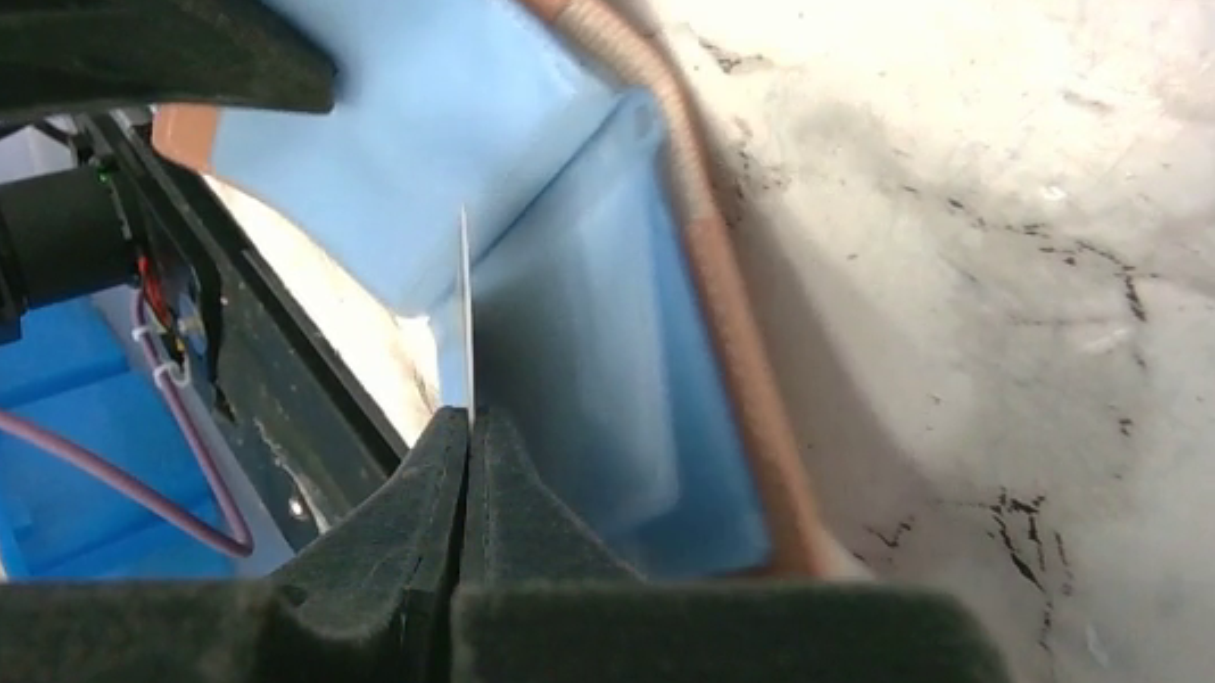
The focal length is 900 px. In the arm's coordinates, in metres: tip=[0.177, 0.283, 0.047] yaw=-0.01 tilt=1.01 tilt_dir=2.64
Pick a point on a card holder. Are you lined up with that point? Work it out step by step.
Card holder: pixel (440, 76)
Where the gripper would land, going straight down: (559, 392)
Error right in the picture ~ -0.024 m
Error up in the picture ~ 0.052 m
Picture right, in the arm's axes = (cos(yaw), sin(yaw)) = (cos(-0.01), sin(-0.01)) = (1.000, -0.010)
Picture up, in the arm's axes = (-sin(yaw), cos(yaw)) = (0.010, 1.000)
Move = error right * picture right + error up * picture up = -0.024 * (1.000, -0.010) + 0.052 * (0.010, 1.000) = (-0.023, 0.052) m
Target = tip + move = (0.177, 0.283) + (-0.023, 0.052) = (0.154, 0.335) m
Length of the move = sqrt((-0.023)**2 + 0.052**2) = 0.057 m
Lined up (within 0.02 m)? 0.057 >= 0.02, so no
